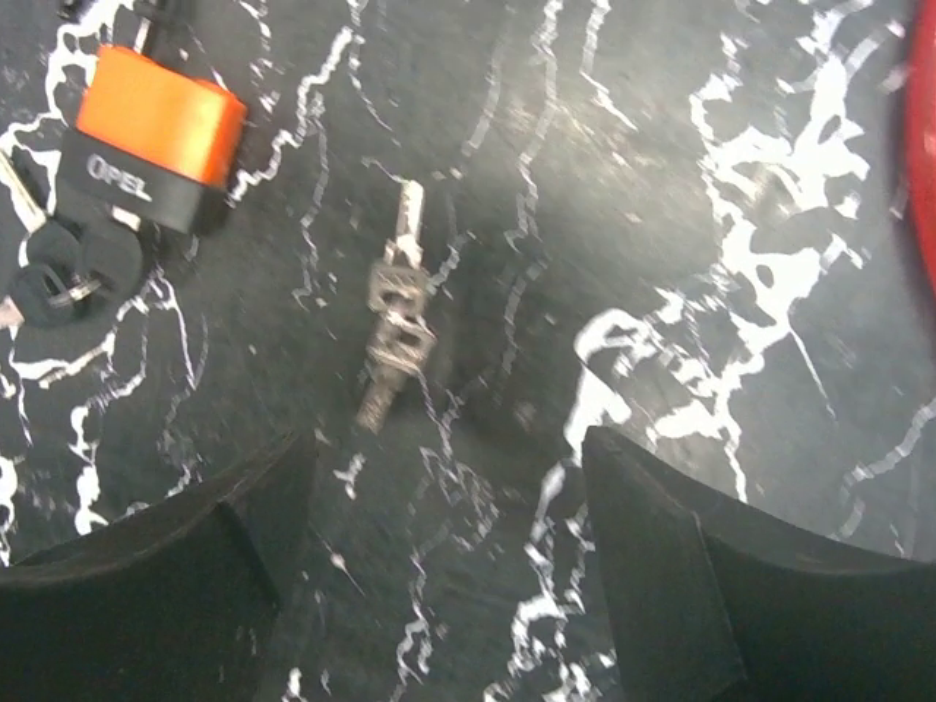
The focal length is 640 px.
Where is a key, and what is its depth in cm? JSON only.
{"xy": [35, 306], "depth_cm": 20.8}
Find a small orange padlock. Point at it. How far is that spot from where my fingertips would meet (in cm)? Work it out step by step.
Where the fingertips would meet: pixel (449, 439), depth ≈ 14.9 cm
Small orange padlock: pixel (148, 152), depth ≈ 17.7 cm
Ahead = object depth - fingertip depth = 17.7 - 14.9 = 2.8 cm
Right of the fingertips ≈ -8.5 cm
Down from the fingertips ≈ -7.7 cm
Straight-line distance = sqrt(ahead^2 + right^2 + down^2) = sqrt(2.8^2 + (-8.5)^2 + (-7.7)^2) = 11.8 cm
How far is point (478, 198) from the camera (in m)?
0.192
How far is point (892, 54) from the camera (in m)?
0.170
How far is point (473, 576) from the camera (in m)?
0.224
